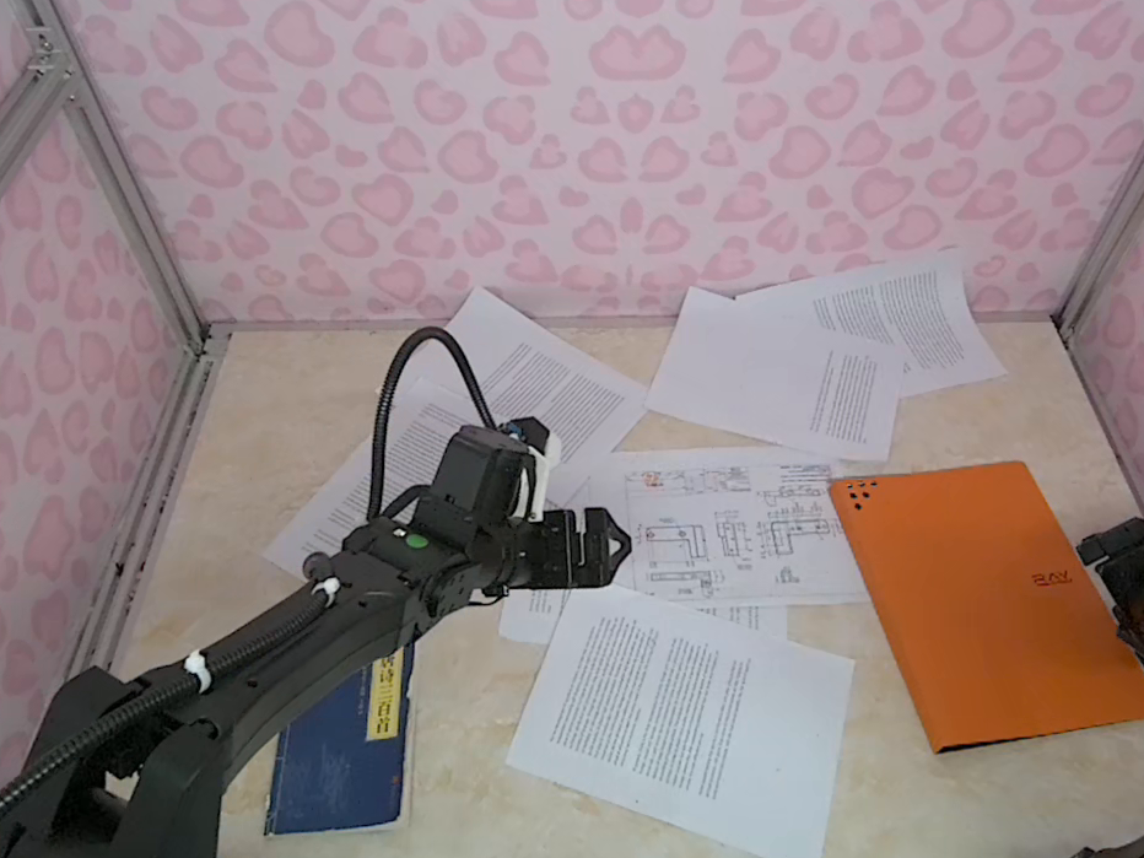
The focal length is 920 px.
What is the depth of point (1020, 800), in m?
0.844
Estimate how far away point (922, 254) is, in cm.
118.8
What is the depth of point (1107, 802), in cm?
84.1
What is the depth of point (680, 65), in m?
0.995
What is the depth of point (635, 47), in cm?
97.8
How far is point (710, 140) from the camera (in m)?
1.066
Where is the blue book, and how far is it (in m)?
(343, 769), 0.854 m
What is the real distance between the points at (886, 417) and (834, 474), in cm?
11.6
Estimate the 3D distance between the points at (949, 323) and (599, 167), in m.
0.518
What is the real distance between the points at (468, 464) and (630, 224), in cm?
56.4
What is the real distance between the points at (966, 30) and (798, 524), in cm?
55.5
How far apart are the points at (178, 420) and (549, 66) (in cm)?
64.6
